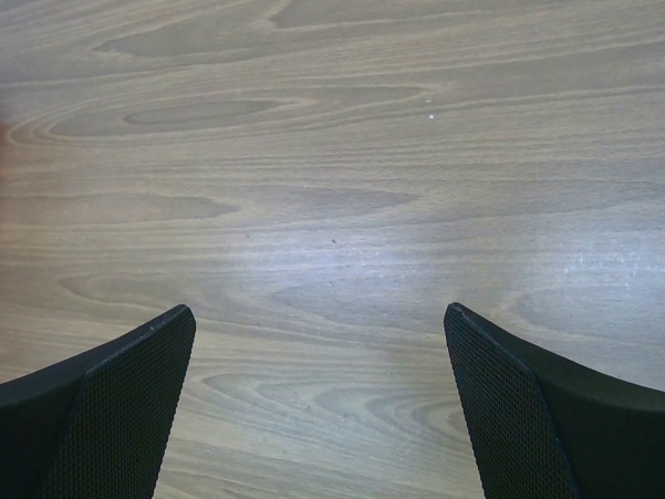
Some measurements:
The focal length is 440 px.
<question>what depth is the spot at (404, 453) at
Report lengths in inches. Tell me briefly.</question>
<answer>It's 10.3 in away.</answer>
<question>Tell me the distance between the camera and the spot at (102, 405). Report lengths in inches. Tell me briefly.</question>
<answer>Maybe 3.6 in.</answer>
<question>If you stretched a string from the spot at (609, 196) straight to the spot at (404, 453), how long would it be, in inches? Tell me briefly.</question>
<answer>Roughly 7.5 in.</answer>
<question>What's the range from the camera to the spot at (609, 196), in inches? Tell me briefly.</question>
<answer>Roughly 9.4 in from the viewpoint.</answer>
